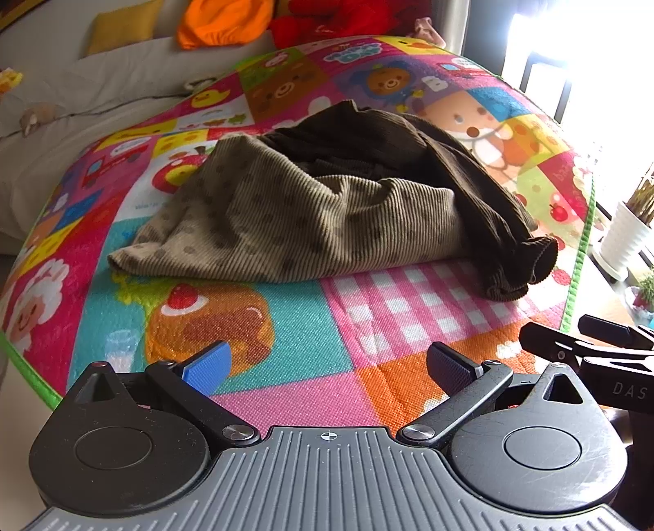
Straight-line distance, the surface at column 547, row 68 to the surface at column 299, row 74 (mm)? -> 2855 millimetres.
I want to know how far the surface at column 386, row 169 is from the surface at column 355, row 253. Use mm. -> 144 millimetres.
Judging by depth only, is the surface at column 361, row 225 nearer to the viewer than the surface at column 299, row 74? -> Yes.
